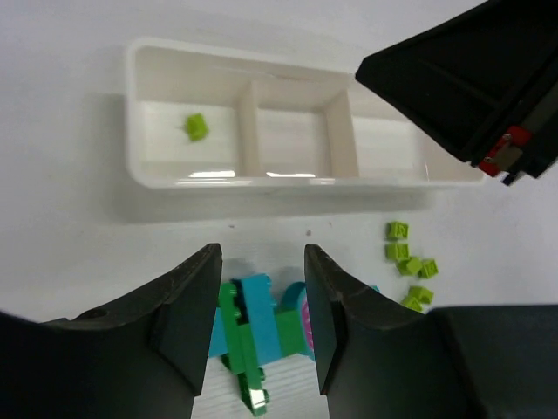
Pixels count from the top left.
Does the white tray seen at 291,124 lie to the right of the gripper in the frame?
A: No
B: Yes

B: Yes

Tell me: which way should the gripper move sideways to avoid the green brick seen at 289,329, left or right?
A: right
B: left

B: left

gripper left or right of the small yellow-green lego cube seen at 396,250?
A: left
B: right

A: left

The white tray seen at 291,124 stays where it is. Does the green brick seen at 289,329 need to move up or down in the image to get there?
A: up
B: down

A: up

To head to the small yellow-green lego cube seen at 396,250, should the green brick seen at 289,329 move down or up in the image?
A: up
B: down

A: up

